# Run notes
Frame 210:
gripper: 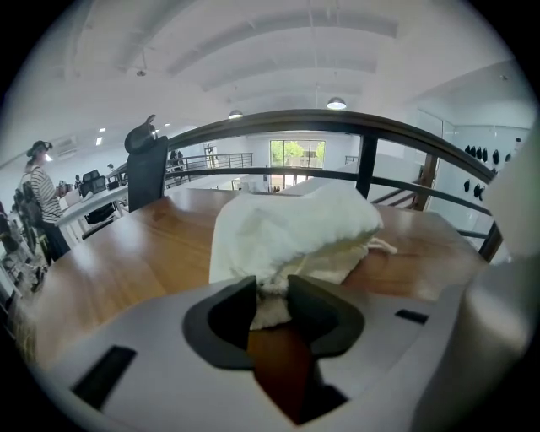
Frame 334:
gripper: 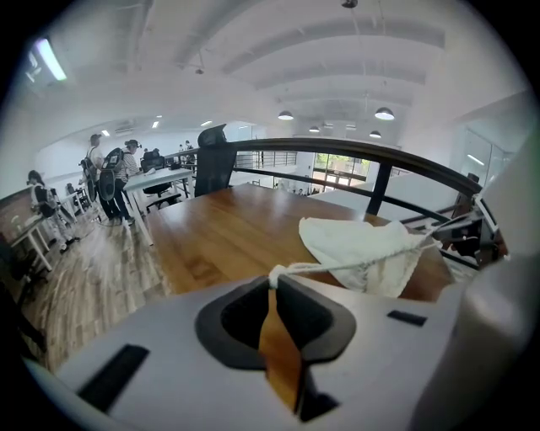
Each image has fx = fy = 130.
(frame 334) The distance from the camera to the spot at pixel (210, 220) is 0.384m.
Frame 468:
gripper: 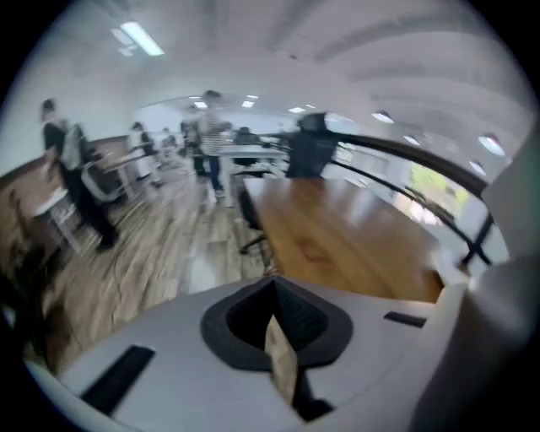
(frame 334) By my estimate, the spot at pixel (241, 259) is 0.252m from the camera.
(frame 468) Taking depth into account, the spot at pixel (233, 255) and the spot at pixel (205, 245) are 0.276m apart.
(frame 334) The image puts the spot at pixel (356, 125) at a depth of 3.963m.
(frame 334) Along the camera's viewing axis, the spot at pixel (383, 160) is 0.433m out.
